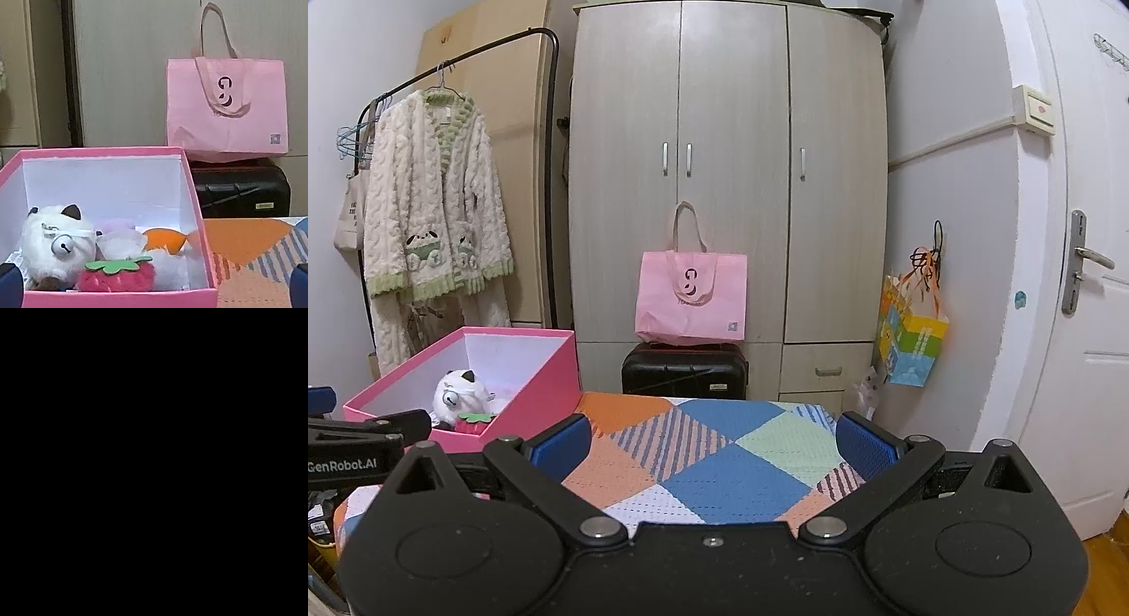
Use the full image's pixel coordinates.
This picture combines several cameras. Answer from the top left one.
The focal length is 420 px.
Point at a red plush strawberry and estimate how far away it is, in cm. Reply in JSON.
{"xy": [117, 276], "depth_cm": 33.6}
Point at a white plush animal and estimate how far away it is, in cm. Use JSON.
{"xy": [58, 244], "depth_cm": 35.2}
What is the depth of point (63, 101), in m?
1.432
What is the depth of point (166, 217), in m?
0.529
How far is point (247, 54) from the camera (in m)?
1.129
